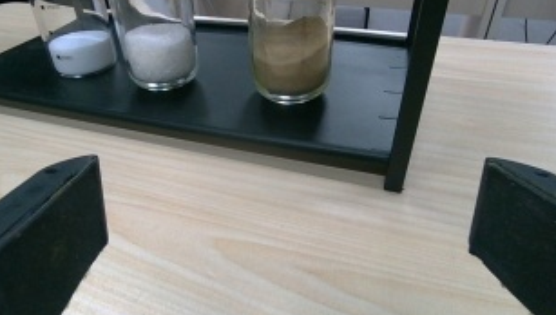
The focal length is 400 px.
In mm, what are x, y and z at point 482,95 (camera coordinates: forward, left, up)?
(331, -166, 51)

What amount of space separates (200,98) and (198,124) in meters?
0.048

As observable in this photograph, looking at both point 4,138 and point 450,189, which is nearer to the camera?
point 450,189

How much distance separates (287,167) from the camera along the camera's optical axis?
25.3 cm

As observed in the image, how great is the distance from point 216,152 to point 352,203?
9.5cm

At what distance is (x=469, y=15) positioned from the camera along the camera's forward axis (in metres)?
1.459

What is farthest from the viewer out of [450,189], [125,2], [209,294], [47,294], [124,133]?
[124,133]

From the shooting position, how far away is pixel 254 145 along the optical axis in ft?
0.840

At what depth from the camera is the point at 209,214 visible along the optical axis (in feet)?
0.717

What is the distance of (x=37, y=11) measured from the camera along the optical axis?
0.300m

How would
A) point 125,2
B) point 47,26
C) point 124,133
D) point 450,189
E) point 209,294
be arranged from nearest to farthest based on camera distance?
1. point 209,294
2. point 450,189
3. point 125,2
4. point 124,133
5. point 47,26

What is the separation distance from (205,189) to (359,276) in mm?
100

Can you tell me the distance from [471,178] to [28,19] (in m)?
0.564

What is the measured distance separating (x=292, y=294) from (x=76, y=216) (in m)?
0.129

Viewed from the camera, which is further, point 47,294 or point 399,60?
point 399,60

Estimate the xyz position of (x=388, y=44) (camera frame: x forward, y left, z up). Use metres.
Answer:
(0.381, -0.105, 0.109)

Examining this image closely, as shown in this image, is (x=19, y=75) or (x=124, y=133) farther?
(x=19, y=75)

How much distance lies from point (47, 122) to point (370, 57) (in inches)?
11.00

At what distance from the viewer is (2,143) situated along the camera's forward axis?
0.890ft

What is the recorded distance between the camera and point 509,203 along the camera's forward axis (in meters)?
0.084

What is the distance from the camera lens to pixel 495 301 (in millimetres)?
180

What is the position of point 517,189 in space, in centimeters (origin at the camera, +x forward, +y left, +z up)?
(8.2, -4.7, -0.6)

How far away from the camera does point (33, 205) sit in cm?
5.8
